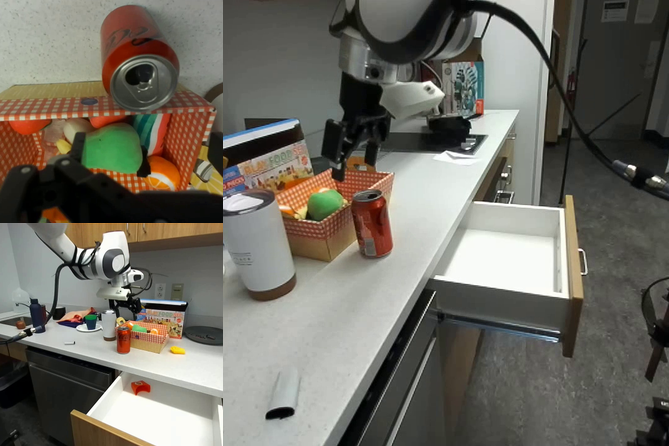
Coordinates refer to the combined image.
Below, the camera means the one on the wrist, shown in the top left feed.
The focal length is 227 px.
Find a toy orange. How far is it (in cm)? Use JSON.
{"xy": [164, 171], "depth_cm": 31.3}
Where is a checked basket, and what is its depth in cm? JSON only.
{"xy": [42, 109], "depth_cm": 24.0}
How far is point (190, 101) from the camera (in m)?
0.235
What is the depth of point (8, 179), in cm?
10.2
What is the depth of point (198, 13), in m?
0.259
